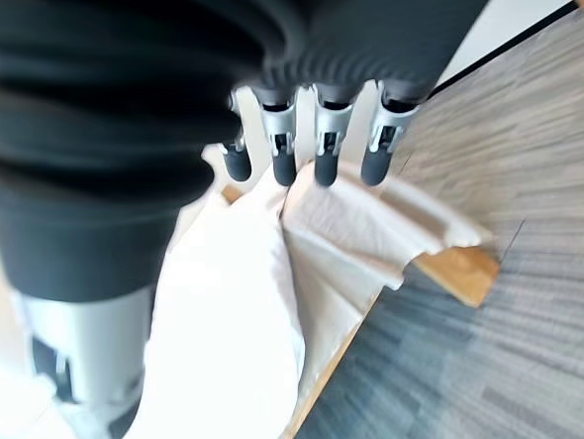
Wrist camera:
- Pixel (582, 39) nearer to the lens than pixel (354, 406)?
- No.
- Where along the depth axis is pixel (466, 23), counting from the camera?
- Looks like 0.071 metres.
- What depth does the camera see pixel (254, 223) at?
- It's about 0.657 metres away.
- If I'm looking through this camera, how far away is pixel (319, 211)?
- Estimated at 0.675 metres.
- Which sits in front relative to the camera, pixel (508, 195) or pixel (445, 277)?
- The closer one is pixel (445, 277).
